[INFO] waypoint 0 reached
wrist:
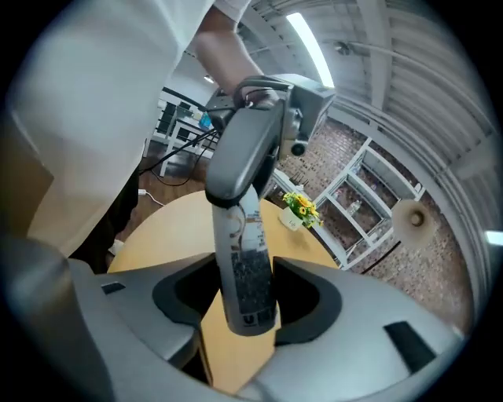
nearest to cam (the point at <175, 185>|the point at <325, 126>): The point at <175, 185>.
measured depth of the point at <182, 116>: 1.16 meters.
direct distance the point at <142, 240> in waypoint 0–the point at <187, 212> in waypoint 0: 0.14 meters.
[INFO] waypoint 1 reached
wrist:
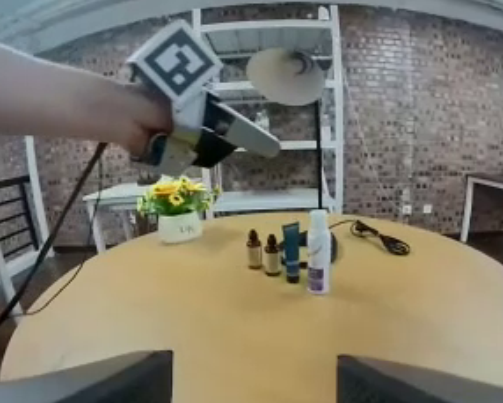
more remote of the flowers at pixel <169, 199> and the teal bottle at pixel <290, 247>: The flowers.
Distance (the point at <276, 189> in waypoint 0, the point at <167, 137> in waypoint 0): 2.74 meters.
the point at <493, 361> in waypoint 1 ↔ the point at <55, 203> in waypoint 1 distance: 3.69 meters.
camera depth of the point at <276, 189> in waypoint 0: 2.72 meters.
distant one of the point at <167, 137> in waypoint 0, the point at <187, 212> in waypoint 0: The point at <167, 137> in waypoint 0.
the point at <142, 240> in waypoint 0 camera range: 0.18 meters.
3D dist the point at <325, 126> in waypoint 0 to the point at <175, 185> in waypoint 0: 3.03 meters.
